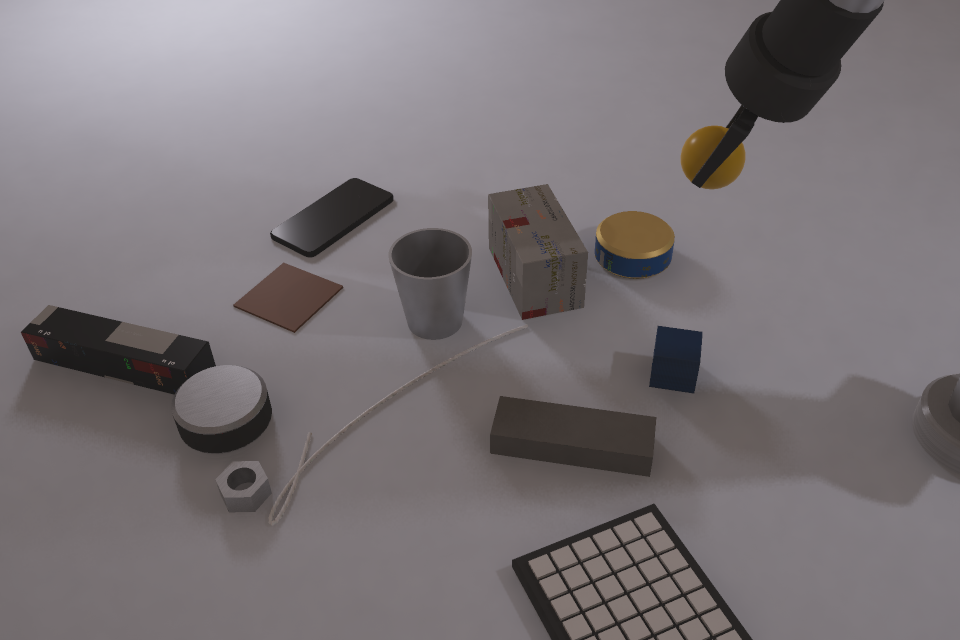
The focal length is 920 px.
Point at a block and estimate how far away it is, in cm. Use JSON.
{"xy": [676, 359], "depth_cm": 84.3}
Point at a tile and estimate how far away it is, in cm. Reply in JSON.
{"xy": [288, 297], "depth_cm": 97.9}
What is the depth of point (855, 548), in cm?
73.8
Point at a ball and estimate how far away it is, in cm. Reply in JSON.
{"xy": [703, 151], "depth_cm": 84.8}
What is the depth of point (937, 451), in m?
0.79
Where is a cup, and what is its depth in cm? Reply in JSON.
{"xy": [432, 296], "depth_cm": 88.0}
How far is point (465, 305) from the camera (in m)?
0.97
